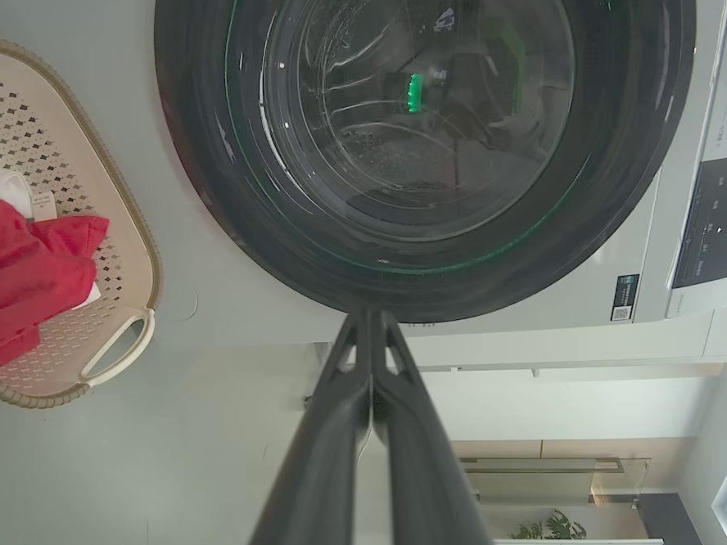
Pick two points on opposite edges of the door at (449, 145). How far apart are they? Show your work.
Actual size ≈ 43.0 cm
Edge pixels: (174, 145), (670, 145)
Size in the image = 670 − 174 = 496 px
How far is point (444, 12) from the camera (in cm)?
37.6
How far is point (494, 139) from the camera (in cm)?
41.1
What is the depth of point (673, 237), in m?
0.378
